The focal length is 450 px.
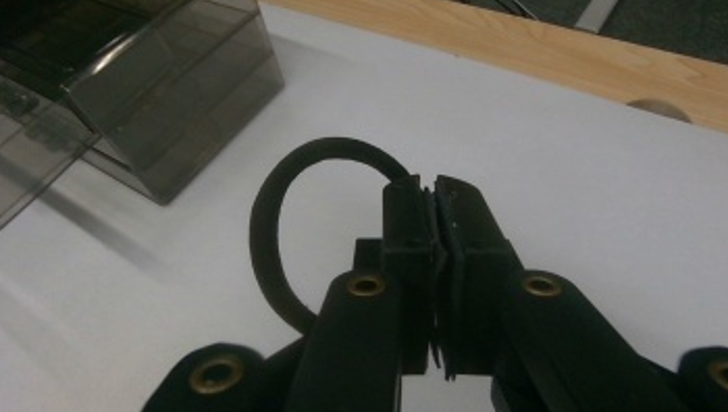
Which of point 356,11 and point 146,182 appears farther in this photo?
point 356,11

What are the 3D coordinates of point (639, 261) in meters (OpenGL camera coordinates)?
(0.153, -0.031, -0.245)

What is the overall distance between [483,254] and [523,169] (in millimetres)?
231

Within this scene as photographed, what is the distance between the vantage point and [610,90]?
0.344m

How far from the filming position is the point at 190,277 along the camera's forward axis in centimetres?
27.8

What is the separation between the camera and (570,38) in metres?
0.383

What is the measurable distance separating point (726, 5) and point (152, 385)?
172.7 cm

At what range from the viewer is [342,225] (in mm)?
284

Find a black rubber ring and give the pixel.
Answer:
(273, 223)

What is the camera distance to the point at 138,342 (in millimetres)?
259

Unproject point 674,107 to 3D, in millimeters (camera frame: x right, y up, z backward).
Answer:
(235, 75, -327)

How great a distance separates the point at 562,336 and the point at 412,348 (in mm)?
31

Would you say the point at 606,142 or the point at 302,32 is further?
the point at 302,32

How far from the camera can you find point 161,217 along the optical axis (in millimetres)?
307

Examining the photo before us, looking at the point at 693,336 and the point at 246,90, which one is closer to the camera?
the point at 693,336

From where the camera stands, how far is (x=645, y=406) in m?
0.049

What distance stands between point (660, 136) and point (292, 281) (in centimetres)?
25.6

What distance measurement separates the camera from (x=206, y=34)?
0.919 feet
